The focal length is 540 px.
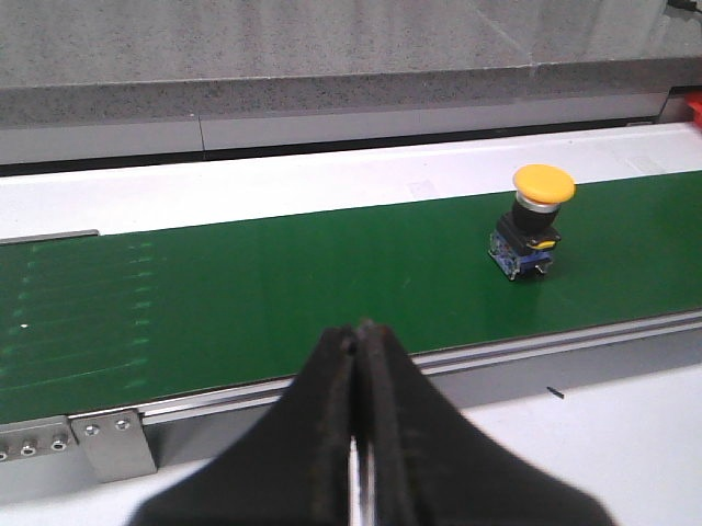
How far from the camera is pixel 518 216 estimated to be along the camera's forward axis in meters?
0.357

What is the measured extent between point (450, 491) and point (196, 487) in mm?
29

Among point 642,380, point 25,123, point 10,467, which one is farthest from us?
point 25,123

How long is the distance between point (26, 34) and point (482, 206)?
0.528 metres

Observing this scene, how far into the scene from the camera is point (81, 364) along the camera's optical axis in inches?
12.26

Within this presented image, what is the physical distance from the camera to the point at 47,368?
12.15 inches

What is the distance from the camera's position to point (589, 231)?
41.7 centimetres

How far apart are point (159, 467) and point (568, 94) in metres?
0.569

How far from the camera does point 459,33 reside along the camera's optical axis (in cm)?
66.3

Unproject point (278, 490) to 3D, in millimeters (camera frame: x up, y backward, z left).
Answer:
(-28, -61, 8)

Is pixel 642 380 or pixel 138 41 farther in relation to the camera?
pixel 138 41

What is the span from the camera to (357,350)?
0.109m

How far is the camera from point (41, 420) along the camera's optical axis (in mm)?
284

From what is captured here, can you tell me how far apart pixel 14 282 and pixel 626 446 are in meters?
0.419

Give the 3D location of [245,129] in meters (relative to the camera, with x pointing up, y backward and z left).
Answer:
(0.120, -0.591, 0.117)

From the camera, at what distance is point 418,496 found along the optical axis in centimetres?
6.2

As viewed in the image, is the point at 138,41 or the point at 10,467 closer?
the point at 10,467

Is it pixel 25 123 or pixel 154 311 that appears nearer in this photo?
pixel 154 311

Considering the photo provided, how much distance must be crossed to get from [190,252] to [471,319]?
201 millimetres

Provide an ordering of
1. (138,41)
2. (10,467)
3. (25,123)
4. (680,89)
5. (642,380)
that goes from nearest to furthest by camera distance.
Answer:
(10,467)
(642,380)
(25,123)
(138,41)
(680,89)

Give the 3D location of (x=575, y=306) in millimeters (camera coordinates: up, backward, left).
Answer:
(-45, -358, -148)

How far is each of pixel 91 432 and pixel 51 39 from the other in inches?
18.56

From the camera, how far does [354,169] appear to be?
59.7 centimetres
